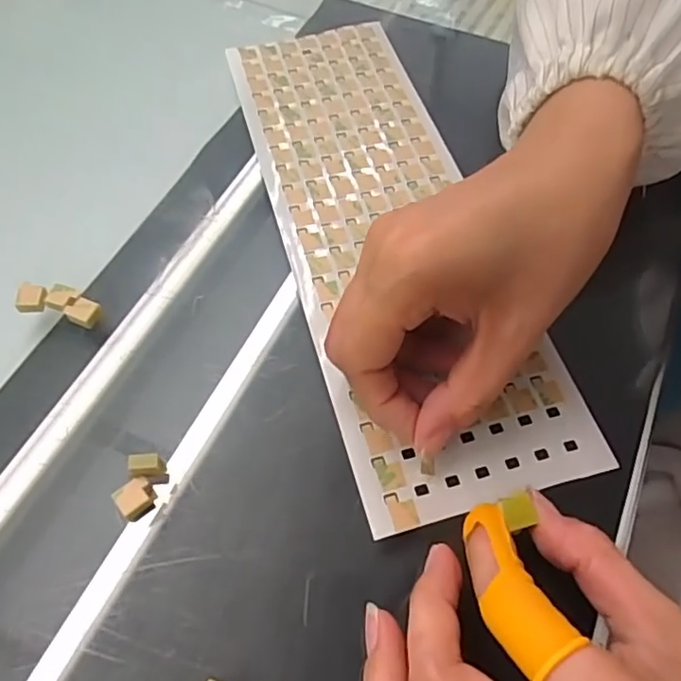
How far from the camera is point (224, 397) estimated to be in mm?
901

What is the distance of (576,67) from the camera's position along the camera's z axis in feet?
0.74

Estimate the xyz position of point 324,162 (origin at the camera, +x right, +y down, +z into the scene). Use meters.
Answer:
(-0.008, -0.091, 0.307)

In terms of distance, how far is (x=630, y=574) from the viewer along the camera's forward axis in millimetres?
184

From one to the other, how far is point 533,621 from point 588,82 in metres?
0.19

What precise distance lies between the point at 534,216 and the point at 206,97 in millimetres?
1097

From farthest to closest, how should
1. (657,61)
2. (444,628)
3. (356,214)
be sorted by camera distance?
(356,214)
(657,61)
(444,628)

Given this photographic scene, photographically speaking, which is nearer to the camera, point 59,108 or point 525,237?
point 525,237

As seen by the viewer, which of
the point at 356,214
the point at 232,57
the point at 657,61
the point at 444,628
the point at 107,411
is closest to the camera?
the point at 444,628

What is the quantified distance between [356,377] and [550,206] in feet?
0.28

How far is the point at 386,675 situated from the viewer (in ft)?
0.56

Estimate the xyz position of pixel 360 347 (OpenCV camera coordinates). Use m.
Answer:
(0.007, 0.002, 0.200)

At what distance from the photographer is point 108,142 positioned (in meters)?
1.19

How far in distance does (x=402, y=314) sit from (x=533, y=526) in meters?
0.08

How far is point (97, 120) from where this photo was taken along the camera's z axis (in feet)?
3.78

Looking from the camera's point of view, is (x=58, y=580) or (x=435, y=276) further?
(x=58, y=580)

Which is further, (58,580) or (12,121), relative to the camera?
(12,121)

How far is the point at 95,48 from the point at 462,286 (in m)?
1.04

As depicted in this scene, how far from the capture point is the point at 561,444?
0.748 ft

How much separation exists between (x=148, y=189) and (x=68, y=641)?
0.91 m

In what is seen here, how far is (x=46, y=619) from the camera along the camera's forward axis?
90.8cm

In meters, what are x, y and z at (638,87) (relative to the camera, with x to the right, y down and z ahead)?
(0.108, -0.091, 0.217)

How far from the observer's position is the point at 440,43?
0.37m
